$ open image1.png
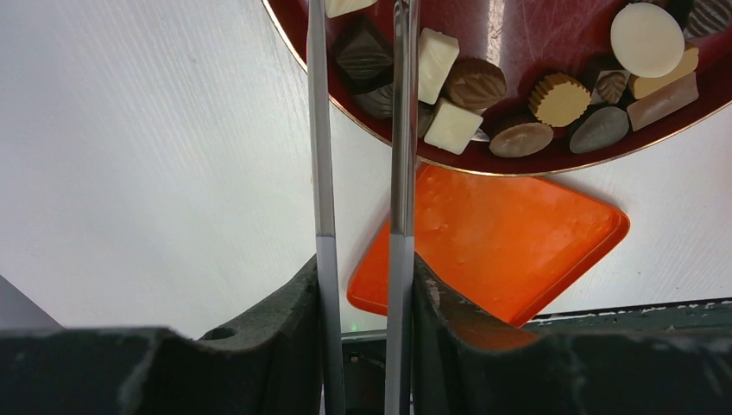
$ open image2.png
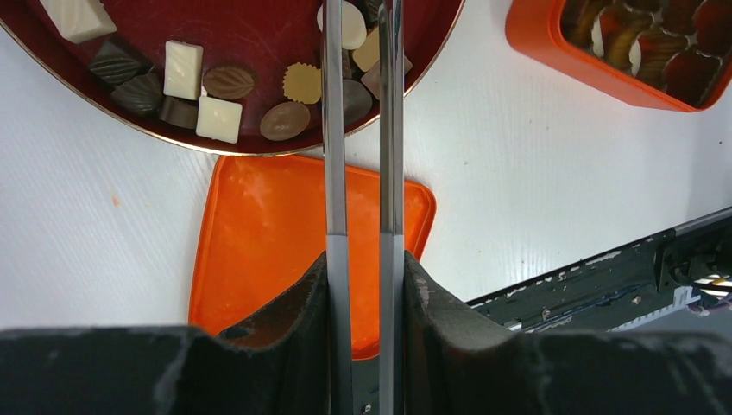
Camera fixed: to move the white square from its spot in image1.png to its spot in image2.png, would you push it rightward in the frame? No
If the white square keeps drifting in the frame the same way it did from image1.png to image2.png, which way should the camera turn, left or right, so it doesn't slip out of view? Left
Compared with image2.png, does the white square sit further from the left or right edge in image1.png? Left
